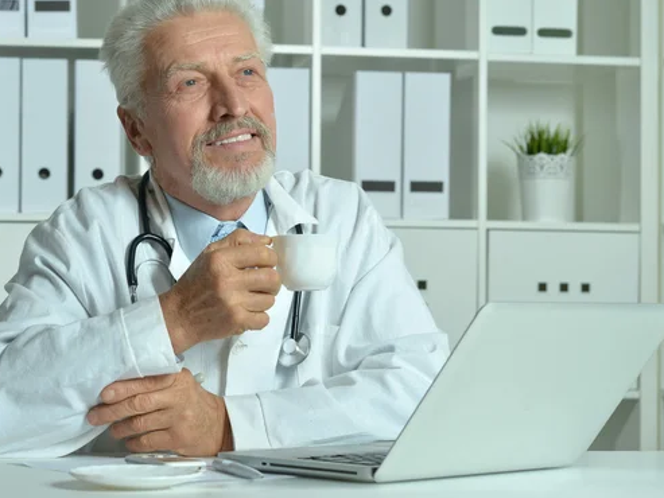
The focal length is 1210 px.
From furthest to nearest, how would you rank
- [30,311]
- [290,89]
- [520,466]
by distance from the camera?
[290,89] > [30,311] > [520,466]

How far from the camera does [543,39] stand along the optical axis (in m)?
3.24

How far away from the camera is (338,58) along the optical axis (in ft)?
10.5

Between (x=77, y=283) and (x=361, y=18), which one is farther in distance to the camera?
(x=361, y=18)

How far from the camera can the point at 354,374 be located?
1611 millimetres

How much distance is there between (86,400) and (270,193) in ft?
1.81

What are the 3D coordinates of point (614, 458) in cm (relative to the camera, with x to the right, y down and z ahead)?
(33, 24, 141)

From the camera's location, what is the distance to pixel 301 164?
308 centimetres

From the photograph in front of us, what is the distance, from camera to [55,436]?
1468 millimetres

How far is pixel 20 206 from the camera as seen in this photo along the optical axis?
2.98 meters

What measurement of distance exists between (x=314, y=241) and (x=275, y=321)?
326 mm

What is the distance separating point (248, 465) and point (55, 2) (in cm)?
205

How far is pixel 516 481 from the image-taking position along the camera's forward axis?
1.20 m

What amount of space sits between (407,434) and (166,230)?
802 millimetres

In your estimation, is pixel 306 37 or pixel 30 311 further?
pixel 306 37

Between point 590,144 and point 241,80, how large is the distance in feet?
6.16

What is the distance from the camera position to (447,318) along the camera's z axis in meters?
3.14

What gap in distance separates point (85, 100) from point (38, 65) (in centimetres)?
14

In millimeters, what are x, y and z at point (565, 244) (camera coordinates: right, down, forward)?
(616, -13, 3219)

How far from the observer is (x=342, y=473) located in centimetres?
115

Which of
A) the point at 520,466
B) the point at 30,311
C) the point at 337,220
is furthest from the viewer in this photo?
the point at 337,220

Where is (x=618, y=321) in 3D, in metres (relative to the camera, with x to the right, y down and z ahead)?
(0.28, 0.07, 1.17)
